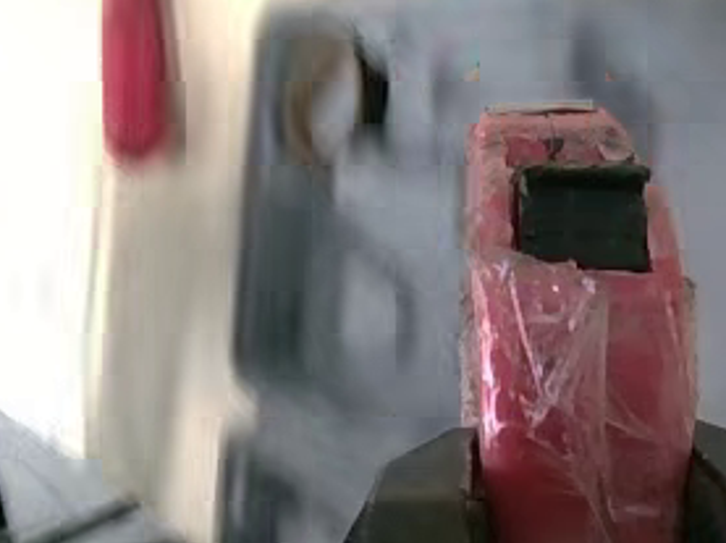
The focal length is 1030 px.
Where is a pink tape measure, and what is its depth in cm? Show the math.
Pixel: (580, 321)
Edge pixels: (470, 419), (693, 419)
Size in pixels = 693 - 470 = 223 px
Actual size ≈ 1.8 cm
Distance from the camera = focal length · actual size / size in pixels = 1030 · 1.8 / 223 = 8.3 cm
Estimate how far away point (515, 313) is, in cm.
8.3
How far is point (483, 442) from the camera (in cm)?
8.6
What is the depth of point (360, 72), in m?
0.284
